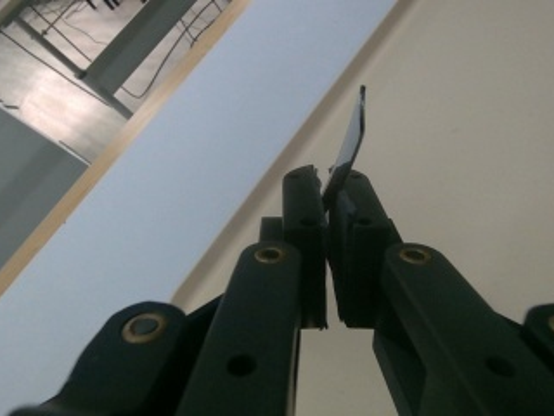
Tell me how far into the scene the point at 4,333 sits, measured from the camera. 13.8in.
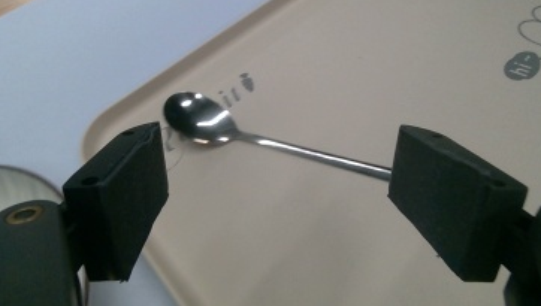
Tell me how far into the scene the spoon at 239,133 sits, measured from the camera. 8.7in.
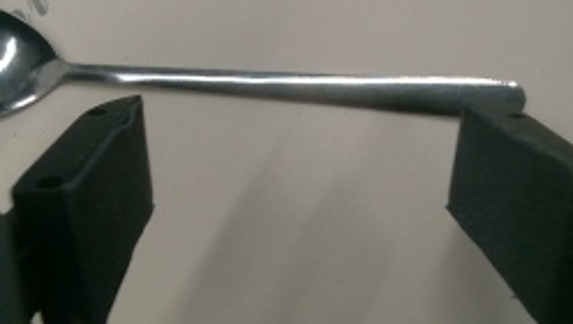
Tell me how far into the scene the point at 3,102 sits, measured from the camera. 6.1in.
